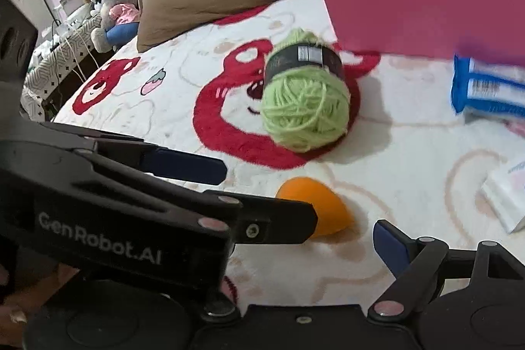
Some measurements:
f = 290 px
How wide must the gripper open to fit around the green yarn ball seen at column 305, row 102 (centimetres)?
7.3 centimetres.
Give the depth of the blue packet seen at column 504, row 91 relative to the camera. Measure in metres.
0.188 metres.
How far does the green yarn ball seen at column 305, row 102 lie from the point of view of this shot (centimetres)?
20.3 centimetres.
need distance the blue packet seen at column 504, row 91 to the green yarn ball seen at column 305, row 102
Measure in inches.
6.5 inches.
